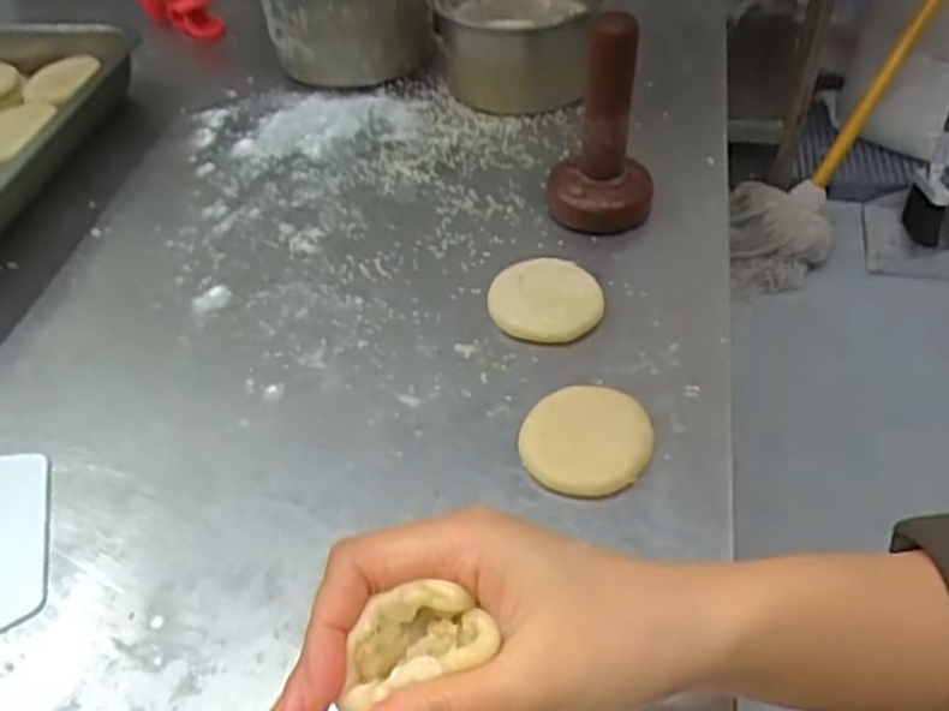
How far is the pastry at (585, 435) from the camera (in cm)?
41.7
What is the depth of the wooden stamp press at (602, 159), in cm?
52.6
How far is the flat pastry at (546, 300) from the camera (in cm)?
49.3
